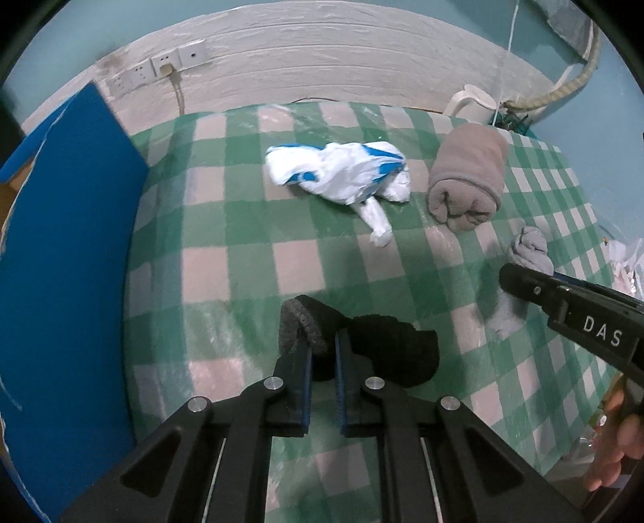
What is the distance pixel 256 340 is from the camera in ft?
0.452

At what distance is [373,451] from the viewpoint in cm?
12.7

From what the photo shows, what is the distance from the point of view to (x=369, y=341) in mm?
119

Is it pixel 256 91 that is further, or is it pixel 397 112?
pixel 256 91

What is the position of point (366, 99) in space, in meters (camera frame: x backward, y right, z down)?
(-0.679, 0.157, -0.580)

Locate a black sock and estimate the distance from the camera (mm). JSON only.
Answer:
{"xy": [386, 354], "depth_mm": 121}

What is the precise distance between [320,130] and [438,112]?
2.805 feet

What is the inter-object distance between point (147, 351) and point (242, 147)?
0.556 ft

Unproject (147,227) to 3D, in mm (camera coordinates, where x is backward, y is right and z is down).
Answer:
(-154, -132, -34)

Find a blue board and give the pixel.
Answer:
(60, 281)

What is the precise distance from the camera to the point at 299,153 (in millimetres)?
147

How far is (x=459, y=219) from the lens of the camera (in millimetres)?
172

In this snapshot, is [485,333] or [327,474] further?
[485,333]

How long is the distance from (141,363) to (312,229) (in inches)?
6.03

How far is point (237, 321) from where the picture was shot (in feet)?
0.453

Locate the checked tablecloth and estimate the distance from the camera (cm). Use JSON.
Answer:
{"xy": [225, 265], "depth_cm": 14.7}

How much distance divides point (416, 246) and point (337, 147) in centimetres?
9.9

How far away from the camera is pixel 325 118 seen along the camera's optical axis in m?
0.191

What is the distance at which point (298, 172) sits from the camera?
0.141 meters

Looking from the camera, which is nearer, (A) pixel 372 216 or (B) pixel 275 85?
(A) pixel 372 216
